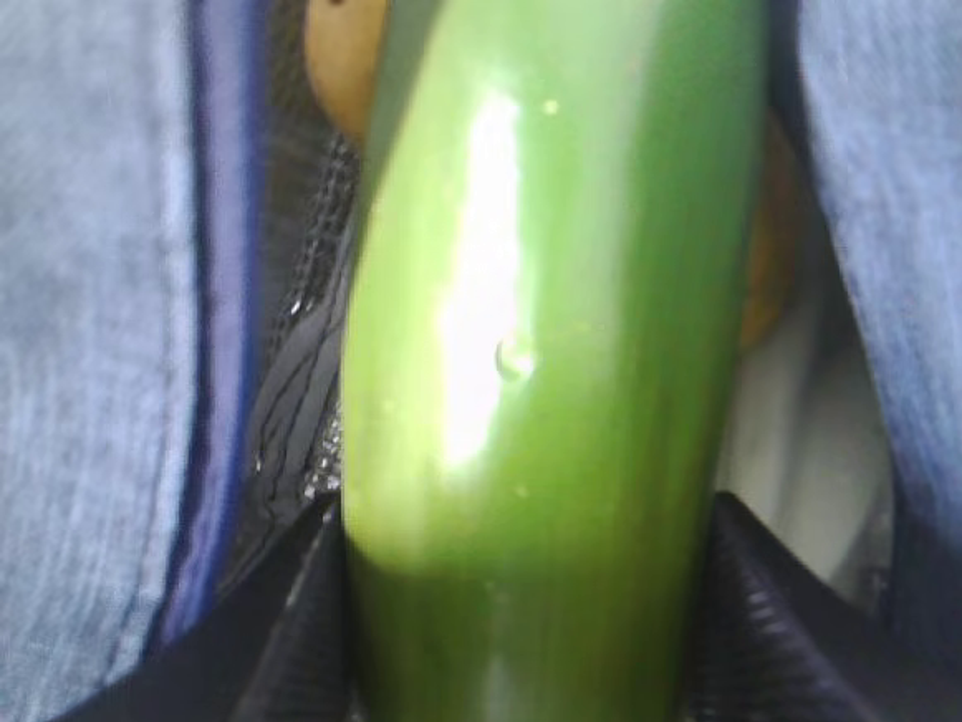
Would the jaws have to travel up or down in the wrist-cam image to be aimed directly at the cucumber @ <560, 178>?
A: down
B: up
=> B: up
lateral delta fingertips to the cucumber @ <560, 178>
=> 3 mm to the right
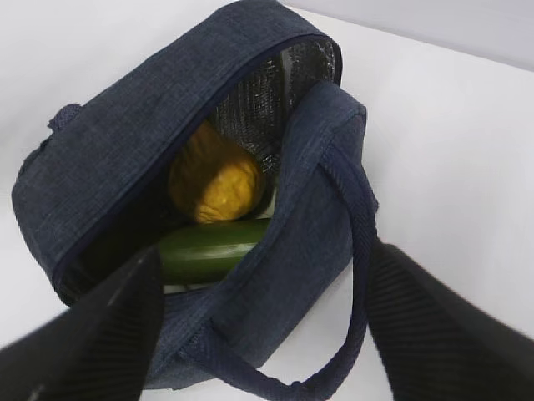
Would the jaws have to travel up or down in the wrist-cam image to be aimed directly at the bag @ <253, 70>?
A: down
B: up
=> B: up
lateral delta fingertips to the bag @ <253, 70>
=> 4 mm to the left
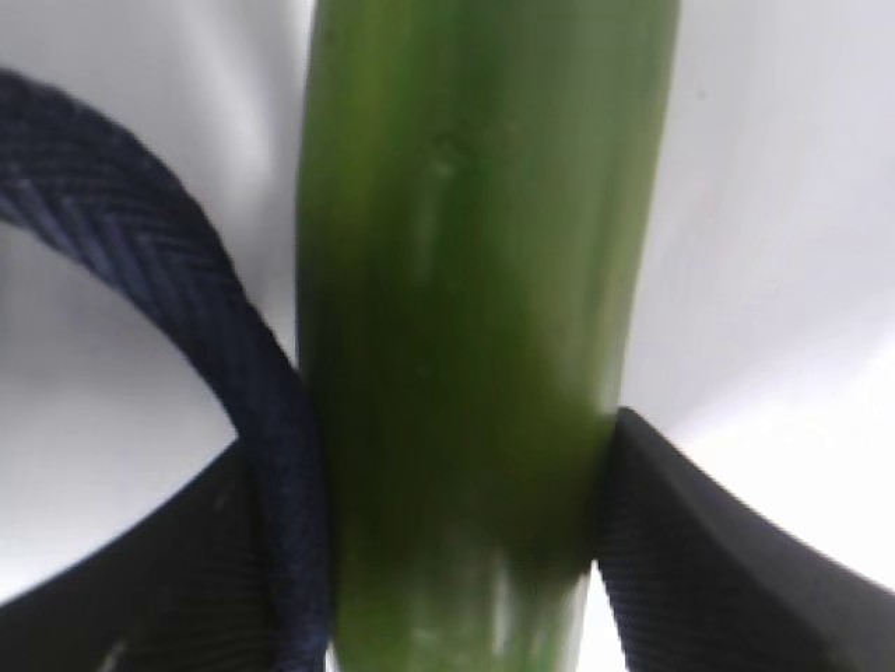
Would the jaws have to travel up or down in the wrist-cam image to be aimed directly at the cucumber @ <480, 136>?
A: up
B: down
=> A: up
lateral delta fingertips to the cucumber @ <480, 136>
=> 4 mm to the right
